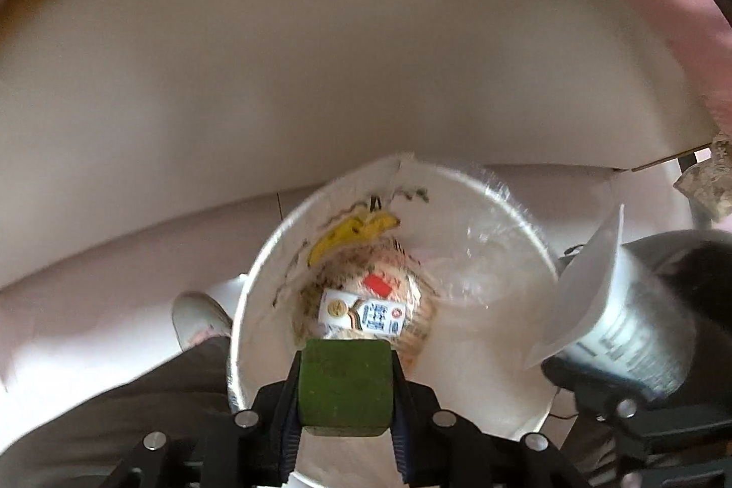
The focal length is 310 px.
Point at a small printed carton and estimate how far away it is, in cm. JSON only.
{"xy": [363, 316], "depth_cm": 44.7}
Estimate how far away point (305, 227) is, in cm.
20.9
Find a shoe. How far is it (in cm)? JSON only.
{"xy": [200, 316], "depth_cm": 39.9}
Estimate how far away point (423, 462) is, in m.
0.06
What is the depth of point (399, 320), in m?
0.46
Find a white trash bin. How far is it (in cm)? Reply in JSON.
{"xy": [477, 389], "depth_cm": 28.9}
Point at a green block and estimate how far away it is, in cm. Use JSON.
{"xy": [344, 387], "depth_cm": 8.8}
